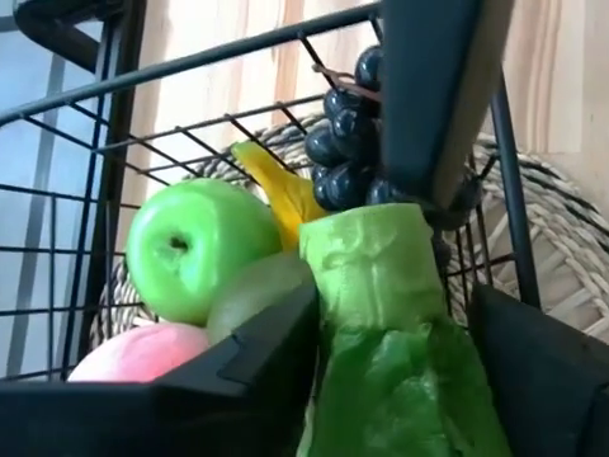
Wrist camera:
Question: Alignment to the yellow banana at (274,184), two components please: lateral and vertical. Measure in millimeters. If something is missing from the image, reply missing.
Answer: I'd say 54 millimetres left and 9 millimetres up.

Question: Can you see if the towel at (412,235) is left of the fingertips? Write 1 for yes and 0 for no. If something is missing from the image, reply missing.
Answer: missing

Question: Locate the green apple with one point. If something is missing from the image, reply missing.
Answer: (198,248)

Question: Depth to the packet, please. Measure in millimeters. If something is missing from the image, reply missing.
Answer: missing

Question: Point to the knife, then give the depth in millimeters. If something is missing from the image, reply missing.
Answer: missing

